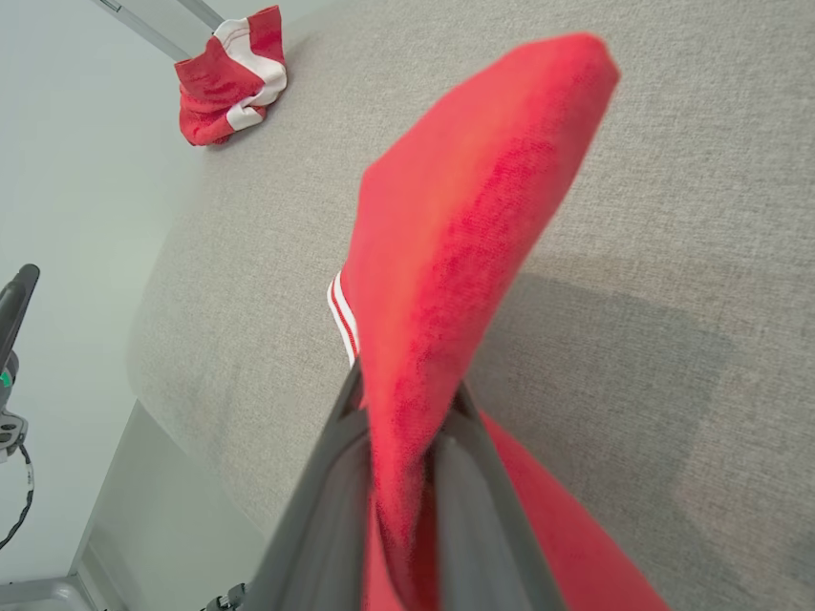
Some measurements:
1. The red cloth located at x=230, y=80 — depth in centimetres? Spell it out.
forty-five centimetres
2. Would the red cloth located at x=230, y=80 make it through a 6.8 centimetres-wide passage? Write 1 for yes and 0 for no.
0
